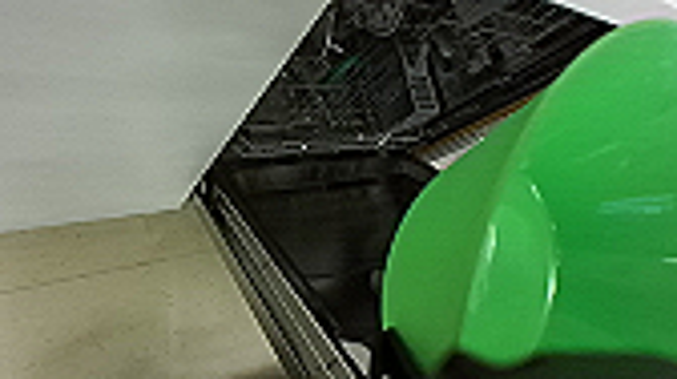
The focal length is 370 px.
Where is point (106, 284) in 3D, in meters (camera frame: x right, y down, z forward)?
(-0.493, 0.201, 0.777)

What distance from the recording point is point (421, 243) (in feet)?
0.39

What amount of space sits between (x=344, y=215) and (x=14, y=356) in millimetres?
669

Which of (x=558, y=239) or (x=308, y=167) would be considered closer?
(x=558, y=239)

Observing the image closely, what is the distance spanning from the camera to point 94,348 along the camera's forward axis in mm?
741

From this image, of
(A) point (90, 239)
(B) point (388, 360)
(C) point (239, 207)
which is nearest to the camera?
(B) point (388, 360)

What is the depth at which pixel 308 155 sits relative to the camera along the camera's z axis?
2.715ft

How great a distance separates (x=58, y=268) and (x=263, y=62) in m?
0.68

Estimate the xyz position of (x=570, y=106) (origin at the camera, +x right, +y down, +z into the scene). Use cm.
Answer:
(8.2, -2.9, 12.9)

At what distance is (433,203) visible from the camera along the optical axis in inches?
4.73

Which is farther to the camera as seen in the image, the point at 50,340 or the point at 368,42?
the point at 368,42

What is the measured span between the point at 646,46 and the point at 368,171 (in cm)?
77.7

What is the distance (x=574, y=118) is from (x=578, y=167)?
0.04m

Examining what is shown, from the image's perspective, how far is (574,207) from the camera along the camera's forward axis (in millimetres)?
177

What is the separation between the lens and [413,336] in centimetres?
10.8

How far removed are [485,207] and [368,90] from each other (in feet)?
2.84

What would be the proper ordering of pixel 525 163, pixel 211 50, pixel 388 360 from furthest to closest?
pixel 211 50, pixel 525 163, pixel 388 360

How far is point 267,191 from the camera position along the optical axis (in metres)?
0.74

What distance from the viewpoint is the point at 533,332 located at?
0.594 ft

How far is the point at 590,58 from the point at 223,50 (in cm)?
30.5

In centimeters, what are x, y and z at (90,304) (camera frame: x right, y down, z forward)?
(-51.2, 23.7, 75.5)

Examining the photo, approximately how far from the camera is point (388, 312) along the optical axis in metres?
0.12

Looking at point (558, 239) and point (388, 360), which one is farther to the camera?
point (558, 239)
